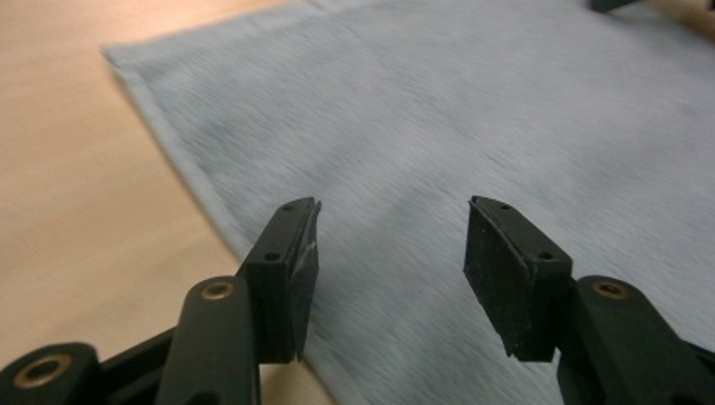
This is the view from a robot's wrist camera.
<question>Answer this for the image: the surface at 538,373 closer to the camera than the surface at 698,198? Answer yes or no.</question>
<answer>Yes.</answer>
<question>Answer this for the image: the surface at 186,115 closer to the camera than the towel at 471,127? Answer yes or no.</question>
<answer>Yes.</answer>
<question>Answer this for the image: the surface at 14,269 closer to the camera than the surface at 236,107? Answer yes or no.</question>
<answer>Yes.</answer>
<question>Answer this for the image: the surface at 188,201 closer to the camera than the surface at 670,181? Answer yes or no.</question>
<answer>Yes.</answer>
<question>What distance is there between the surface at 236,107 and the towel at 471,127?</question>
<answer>11.0 cm.</answer>
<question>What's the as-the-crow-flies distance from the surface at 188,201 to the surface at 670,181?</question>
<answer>22.9 cm.</answer>
